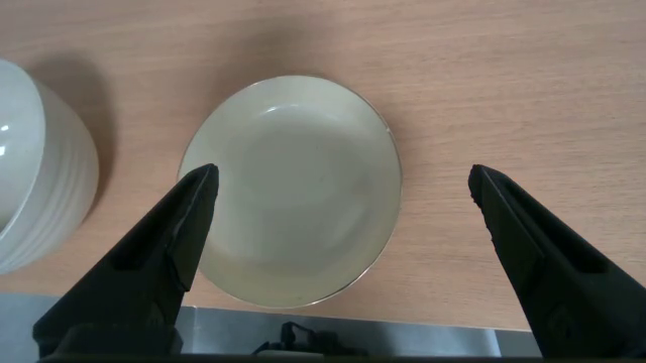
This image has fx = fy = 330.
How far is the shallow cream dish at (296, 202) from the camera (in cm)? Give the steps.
Real size ≈ 15.7 cm
Opposite edges: (267, 79), (320, 302)
Size in pixels = √((320 - 267)² + (302 - 79)²) = 229 px
Depth = focal length × real size / size in pixels = 330 × 15.7 / 229 = 22.6 cm
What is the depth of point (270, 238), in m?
0.223
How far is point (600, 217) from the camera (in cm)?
18.7
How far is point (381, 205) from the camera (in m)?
0.214
